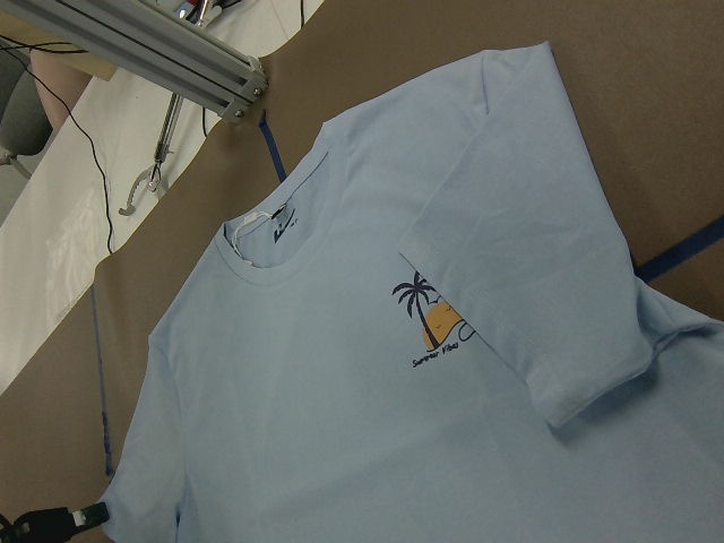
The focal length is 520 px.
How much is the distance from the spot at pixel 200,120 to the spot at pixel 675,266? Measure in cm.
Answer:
76.5
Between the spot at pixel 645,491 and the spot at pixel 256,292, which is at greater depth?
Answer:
spot at pixel 256,292
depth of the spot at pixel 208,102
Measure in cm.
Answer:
54.6
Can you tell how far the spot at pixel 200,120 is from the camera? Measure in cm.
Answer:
86.1
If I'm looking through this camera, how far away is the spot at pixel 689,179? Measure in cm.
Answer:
28.4
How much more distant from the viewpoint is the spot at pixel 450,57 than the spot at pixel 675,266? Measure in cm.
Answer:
12.9
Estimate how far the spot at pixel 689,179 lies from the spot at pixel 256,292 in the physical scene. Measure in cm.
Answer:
36.9
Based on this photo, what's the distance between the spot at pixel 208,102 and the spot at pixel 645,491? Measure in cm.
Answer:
50.5
